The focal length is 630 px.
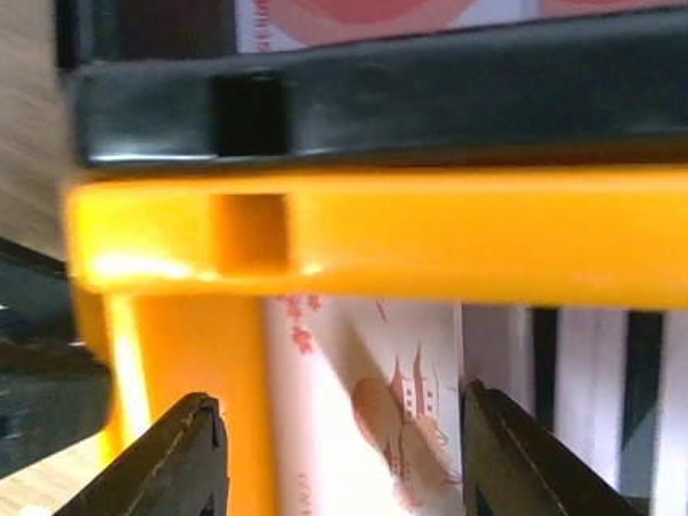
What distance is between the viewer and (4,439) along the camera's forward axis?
10.2 cm

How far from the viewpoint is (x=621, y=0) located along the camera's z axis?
0.344 ft

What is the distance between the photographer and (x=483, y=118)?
46mm

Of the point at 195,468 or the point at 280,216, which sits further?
the point at 195,468

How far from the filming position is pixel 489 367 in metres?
0.117

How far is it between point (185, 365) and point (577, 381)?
7.2 centimetres

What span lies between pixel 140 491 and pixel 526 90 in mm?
55

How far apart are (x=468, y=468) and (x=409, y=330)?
0.085ft

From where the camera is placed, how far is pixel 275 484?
0.130 metres

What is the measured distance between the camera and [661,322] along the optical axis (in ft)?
0.376

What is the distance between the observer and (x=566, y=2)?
107 mm

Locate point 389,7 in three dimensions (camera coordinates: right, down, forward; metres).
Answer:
(0.008, -0.045, 0.111)

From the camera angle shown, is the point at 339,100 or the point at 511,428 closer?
the point at 339,100

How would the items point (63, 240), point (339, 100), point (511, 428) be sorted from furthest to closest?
point (63, 240)
point (511, 428)
point (339, 100)

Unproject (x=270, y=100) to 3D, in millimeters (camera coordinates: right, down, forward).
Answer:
(-6, -13, 49)

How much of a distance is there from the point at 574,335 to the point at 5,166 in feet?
0.440

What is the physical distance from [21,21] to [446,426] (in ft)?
0.423

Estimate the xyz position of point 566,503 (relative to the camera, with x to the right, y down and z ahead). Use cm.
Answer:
(2.2, 2.4, 6.4)

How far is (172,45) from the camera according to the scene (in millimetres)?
99

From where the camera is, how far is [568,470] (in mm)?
69

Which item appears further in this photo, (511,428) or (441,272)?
(511,428)

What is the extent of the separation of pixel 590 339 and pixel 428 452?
0.037m

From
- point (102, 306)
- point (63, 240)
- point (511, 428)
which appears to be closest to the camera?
point (511, 428)
